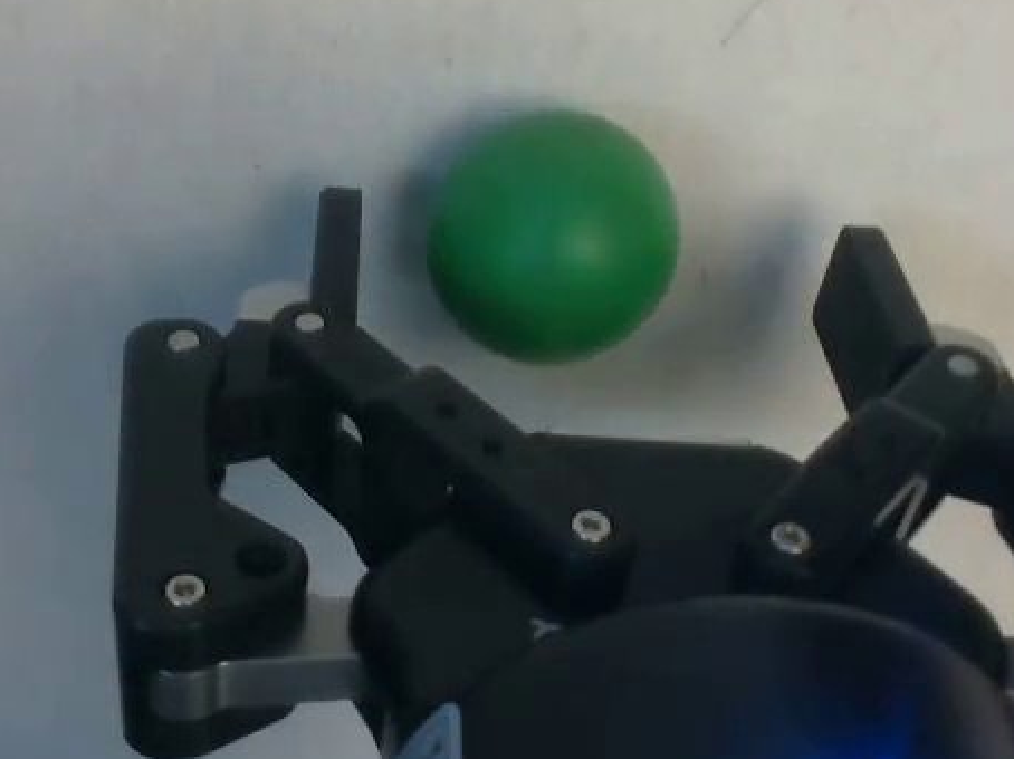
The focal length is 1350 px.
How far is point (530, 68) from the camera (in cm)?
23.6
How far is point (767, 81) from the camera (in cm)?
23.9
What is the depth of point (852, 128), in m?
0.245
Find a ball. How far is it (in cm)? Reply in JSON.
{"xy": [555, 233], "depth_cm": 21.3}
